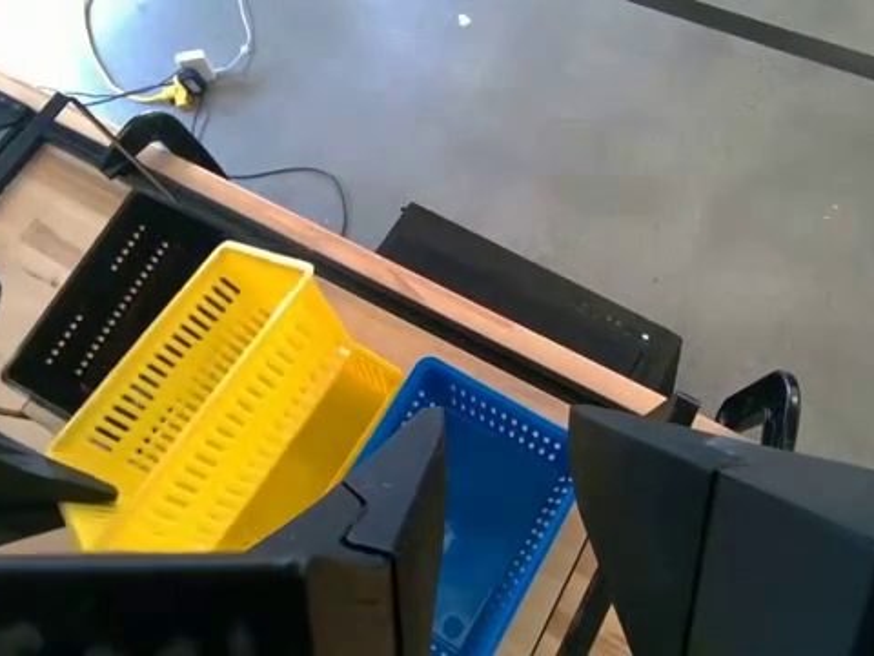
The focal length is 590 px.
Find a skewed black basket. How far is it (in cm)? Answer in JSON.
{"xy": [150, 248], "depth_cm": 43.7}
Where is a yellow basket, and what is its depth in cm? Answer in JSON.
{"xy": [223, 425], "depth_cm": 34.0}
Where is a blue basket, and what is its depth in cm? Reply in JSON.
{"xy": [510, 498], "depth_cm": 39.2}
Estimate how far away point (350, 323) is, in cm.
47.2
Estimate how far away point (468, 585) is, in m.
0.383
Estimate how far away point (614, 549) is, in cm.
8.5
